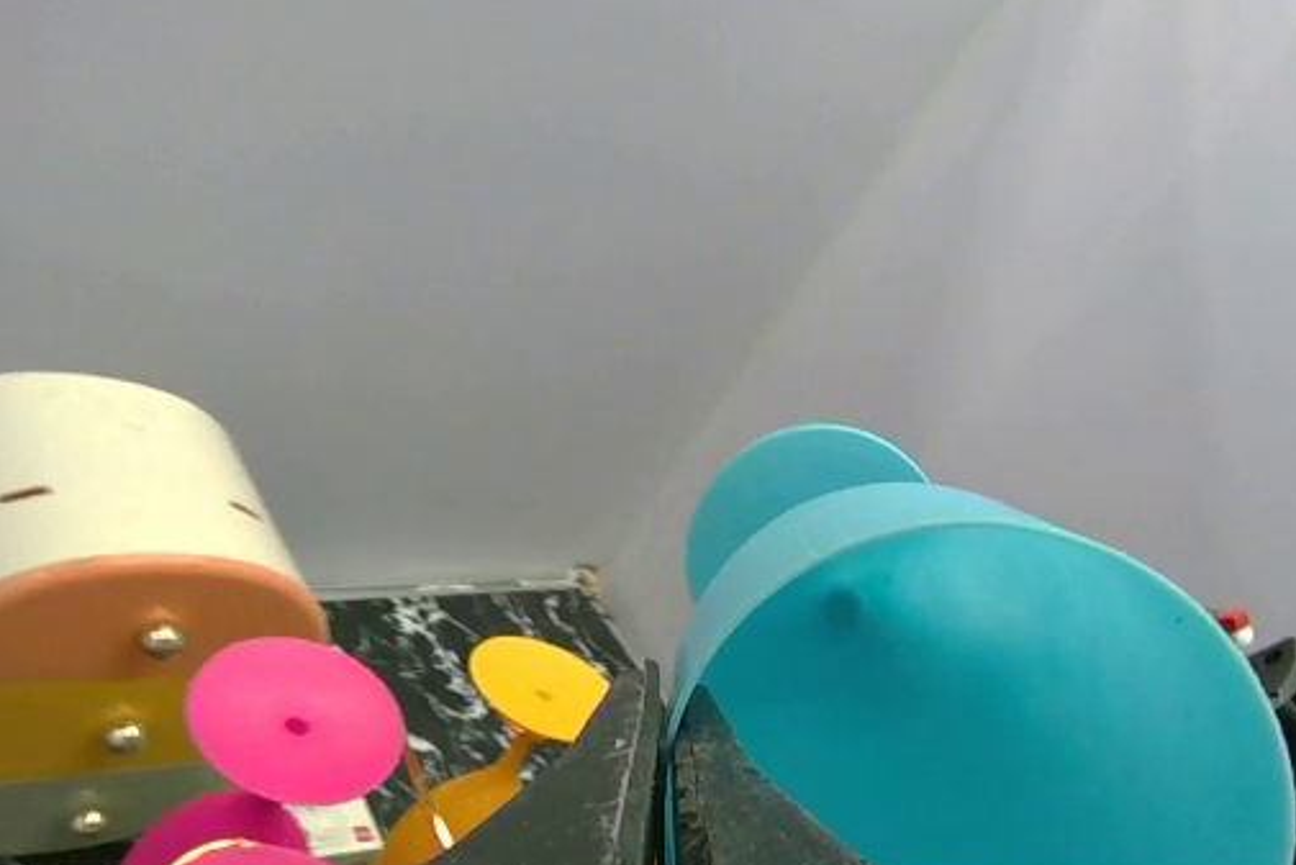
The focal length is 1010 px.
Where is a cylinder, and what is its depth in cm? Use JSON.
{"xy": [75, 540], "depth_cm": 48.5}
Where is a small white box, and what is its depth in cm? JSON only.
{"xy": [345, 835], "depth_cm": 70.1}
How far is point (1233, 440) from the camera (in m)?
0.758
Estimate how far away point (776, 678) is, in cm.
17.1
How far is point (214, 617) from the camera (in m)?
0.536
